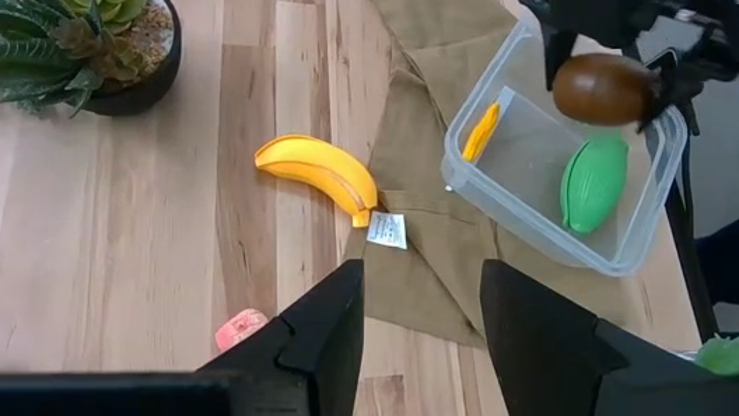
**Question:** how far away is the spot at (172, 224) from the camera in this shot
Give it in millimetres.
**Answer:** about 329 millimetres

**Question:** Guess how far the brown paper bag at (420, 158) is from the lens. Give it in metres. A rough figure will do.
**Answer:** about 0.38 metres

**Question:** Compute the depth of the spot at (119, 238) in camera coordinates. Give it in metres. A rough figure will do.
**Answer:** about 0.32 metres

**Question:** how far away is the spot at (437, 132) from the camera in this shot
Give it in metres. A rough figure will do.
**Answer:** about 0.39 metres

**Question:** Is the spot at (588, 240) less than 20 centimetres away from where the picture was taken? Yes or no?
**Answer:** no

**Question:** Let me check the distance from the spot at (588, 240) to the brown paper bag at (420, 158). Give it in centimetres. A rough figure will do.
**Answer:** about 16 centimetres

